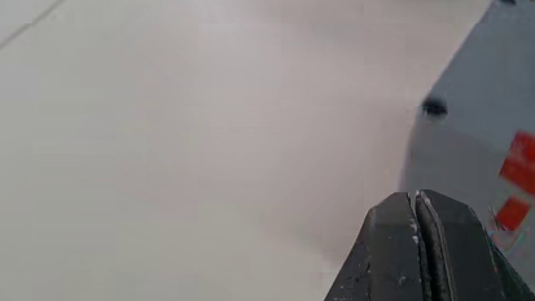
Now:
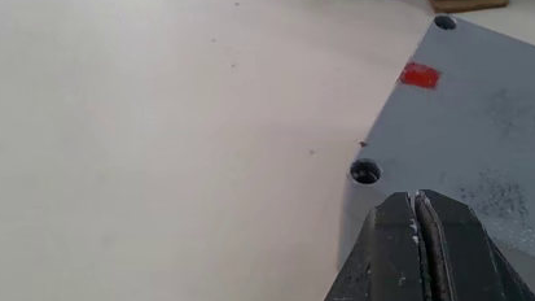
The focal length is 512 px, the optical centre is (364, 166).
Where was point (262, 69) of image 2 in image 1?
[340, 48]
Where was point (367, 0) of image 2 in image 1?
out of view
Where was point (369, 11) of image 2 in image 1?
out of view
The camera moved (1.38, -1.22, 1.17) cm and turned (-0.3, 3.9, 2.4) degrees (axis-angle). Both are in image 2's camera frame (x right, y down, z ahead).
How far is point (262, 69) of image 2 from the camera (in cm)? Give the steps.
Same point in image 1: (340, 48)
Lens distortion: small
Without the rotation = (340, 48) rotated by (0.3, -3.9, -2.4) degrees = (300, 46)
Shift in x = 300 - 262 = 38 px
Pixels from centre = 300 - 364 = -64 px
Depth = (focal length * move right - pixels from centre * move ahead) / shift = (512 * 1.38 - (-64) * 1.17) / 38 = (706.56 - (-74.88)) / 38 = 781.44 / 38 = 20.6 cm
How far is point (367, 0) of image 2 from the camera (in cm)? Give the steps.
Same point in image 1: out of view, so can't triangulate
Depth: about 24.5 cm
